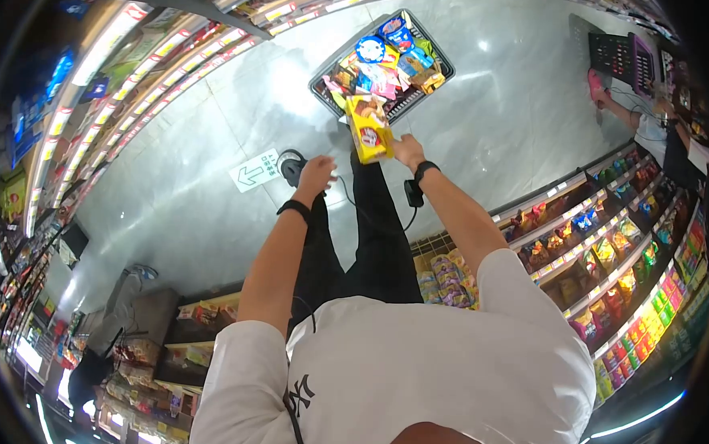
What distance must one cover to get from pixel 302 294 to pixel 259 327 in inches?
13.72

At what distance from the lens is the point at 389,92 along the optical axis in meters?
0.811

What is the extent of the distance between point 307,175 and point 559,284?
4.813 feet

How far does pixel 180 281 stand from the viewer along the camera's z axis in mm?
1601

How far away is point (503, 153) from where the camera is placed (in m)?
1.201

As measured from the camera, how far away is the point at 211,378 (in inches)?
8.43

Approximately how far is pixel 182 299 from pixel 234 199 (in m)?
1.211

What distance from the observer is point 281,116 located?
1.085 metres

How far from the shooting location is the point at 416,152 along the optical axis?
1.834 ft

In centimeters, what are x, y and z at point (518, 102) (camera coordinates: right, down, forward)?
(92.6, -66.1, 103.6)

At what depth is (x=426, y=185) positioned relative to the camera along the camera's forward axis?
1.622 feet

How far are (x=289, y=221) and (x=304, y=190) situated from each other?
0.384 feet

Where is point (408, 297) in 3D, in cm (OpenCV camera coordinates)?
(13.5, 18.9, 58.8)

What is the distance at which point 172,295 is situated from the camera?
5.268ft

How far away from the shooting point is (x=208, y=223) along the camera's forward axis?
136.7cm

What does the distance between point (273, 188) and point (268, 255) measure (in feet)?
3.411

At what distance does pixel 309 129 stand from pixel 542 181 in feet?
5.162

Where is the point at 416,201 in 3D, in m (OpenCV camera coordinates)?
(0.137, -0.046, 0.538)
